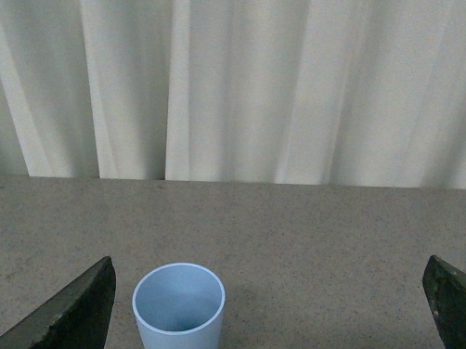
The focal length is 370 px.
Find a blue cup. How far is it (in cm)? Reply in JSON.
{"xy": [178, 302], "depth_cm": 36.5}
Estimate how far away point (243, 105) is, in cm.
64.3
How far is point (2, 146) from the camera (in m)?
0.712
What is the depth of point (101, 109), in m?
0.624
